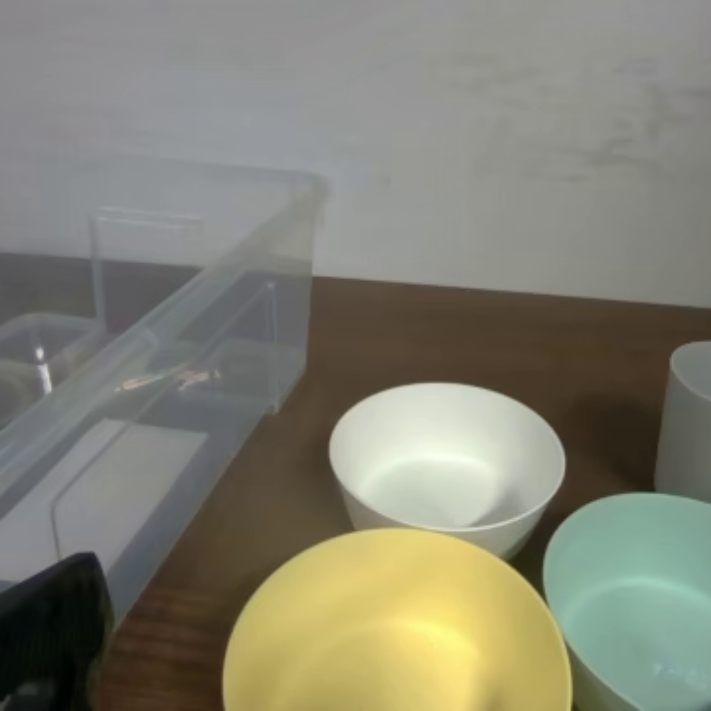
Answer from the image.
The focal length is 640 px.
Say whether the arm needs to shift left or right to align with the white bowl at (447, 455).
In the photo, the white bowl at (447, 455) is found to the right of the gripper.
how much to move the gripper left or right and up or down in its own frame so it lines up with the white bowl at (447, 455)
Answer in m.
In the tool frame, pointing the fingers straight at the white bowl at (447, 455) calls for a shift of 0.016 m right and 0.142 m down.
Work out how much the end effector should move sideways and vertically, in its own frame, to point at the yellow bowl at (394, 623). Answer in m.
The sideways and vertical offset from the gripper's axis to the yellow bowl at (394, 623) is 0.011 m left and 0.152 m down.
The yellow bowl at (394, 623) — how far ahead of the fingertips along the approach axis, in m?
To be level with the yellow bowl at (394, 623), the gripper must still advance 0.133 m.
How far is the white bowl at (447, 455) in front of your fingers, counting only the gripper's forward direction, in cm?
For the fingertips to be even with the white bowl at (447, 455), the arm must advance 24.9 cm.
